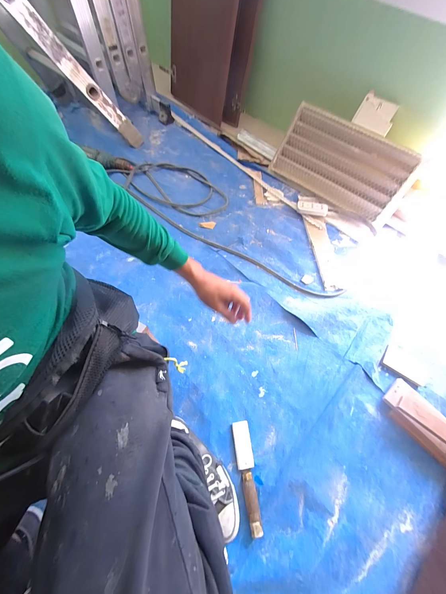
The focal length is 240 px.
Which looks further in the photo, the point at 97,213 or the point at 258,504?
the point at 258,504

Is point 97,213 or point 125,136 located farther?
point 125,136

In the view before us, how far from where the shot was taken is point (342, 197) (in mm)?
933

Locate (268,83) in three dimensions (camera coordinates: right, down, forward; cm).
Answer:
(25.6, -118.1, 132.6)

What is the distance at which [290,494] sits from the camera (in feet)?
1.890

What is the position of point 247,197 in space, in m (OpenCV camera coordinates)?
(0.109, -0.421, 1.018)

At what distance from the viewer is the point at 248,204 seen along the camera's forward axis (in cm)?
99.7

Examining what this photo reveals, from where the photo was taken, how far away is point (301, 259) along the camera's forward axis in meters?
0.878

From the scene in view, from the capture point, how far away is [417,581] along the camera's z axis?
0.488 metres

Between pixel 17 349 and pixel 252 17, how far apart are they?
1557 millimetres

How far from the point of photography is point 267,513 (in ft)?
1.854

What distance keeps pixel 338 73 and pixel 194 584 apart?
61.74 inches

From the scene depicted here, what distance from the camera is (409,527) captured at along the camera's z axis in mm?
552

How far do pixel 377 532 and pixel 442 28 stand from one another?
4.467ft

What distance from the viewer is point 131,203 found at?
41.6 centimetres

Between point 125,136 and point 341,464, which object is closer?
point 341,464

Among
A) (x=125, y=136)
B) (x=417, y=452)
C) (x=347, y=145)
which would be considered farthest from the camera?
(x=125, y=136)

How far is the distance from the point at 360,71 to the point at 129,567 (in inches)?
58.86

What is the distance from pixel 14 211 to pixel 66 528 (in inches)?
10.65

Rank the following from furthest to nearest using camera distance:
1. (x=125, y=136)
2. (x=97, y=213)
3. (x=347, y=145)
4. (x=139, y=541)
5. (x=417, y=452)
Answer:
1. (x=125, y=136)
2. (x=347, y=145)
3. (x=417, y=452)
4. (x=97, y=213)
5. (x=139, y=541)

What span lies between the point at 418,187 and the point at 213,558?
1140 millimetres

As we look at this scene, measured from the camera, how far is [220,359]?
72.2cm

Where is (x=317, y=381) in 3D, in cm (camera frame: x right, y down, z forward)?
(28.2, 24.8, 70.4)
